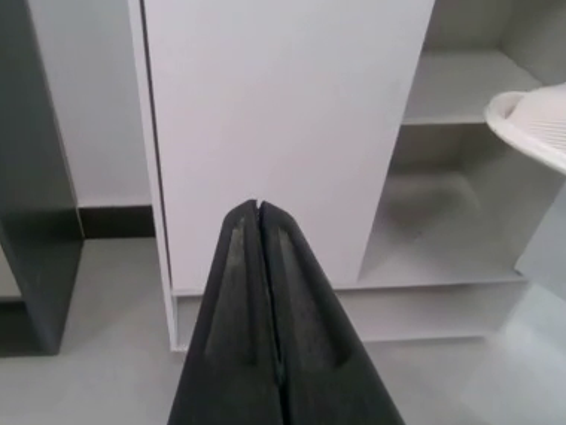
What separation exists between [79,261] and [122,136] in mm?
222

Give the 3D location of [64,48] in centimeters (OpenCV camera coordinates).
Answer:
(-28.4, -21.4, 61.2)

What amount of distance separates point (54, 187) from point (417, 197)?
0.52 meters

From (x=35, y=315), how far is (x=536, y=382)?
0.67 m

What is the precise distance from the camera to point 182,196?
1.586ft

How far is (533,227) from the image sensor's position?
24.39 inches

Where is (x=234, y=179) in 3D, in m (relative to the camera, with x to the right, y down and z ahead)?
(-0.049, -0.032, 0.482)

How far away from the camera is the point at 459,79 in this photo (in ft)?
1.96

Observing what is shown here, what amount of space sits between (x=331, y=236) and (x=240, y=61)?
0.23m

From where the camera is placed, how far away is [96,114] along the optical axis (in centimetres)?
67.4

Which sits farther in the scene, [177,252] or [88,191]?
[88,191]

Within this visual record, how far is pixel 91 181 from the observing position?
0.74 metres

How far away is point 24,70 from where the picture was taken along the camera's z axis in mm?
549

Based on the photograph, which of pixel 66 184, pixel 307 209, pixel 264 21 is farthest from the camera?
pixel 66 184

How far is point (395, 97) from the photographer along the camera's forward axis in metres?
0.46

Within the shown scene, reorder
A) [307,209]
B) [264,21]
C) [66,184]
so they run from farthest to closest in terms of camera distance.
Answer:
[66,184]
[307,209]
[264,21]

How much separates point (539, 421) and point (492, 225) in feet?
0.84

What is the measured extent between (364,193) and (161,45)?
0.832 ft

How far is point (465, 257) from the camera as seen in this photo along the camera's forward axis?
0.66 m

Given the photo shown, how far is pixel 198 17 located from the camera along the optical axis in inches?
15.07

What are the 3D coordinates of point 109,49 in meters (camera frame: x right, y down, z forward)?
(-0.228, -0.214, 0.624)

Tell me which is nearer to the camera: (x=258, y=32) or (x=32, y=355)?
(x=258, y=32)

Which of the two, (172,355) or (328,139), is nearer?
(328,139)
